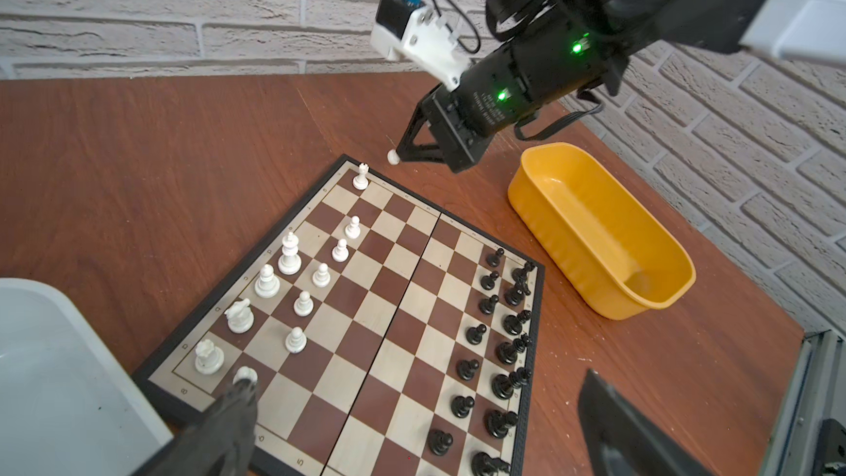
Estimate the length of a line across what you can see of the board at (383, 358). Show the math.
Real size ≈ 29.1 cm
Edge pixels: (230, 272), (524, 439)
Size in pixels = √((524 − 230)² + (439 − 272)²) = 338 px
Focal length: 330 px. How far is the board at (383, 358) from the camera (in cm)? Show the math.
Distance from the camera = focal length × real size / size in pixels = 330 × 29.1 / 338 = 28.4 cm
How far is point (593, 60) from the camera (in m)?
0.217
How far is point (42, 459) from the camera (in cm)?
20.0
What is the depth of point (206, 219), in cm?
33.1
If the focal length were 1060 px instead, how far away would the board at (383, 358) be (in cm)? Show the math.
Distance from the camera = focal length × real size / size in pixels = 1060 × 29.1 / 338 = 91.3 cm
